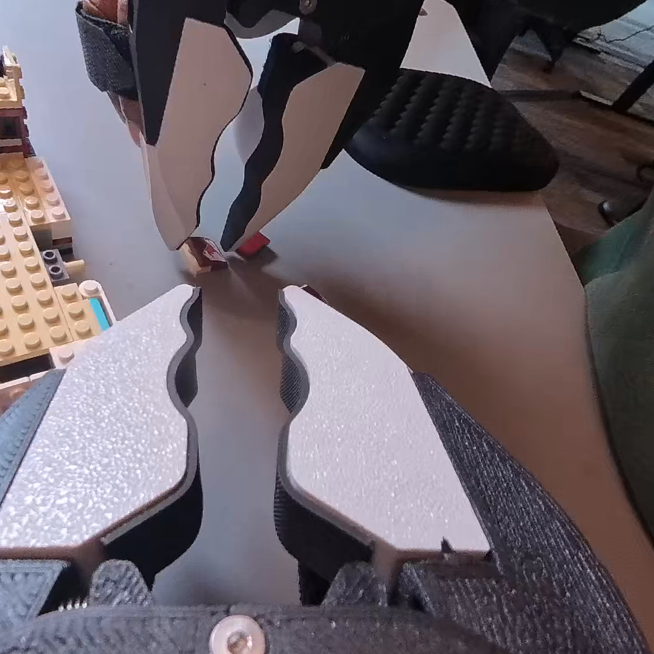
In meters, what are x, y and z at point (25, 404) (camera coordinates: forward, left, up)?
(0.077, 0.055, -0.014)

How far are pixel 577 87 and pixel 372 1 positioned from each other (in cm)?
366.0

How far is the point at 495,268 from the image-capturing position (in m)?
0.300

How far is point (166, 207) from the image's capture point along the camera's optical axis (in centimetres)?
17.4

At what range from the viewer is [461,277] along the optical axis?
11.13 inches

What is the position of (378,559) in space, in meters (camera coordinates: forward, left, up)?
(0.066, -0.006, -0.031)

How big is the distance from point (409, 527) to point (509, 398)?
0.604 feet

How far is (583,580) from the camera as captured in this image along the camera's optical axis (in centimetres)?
6.7

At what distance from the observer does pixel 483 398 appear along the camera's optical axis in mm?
233

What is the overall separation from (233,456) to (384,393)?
0.298 feet

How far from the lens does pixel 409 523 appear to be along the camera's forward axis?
0.070m

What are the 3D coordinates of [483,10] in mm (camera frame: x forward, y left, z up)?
(1129, -332, 707)

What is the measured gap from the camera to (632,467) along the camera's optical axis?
0.234 m

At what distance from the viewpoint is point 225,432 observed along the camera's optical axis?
169mm

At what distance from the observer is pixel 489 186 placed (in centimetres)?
35.1
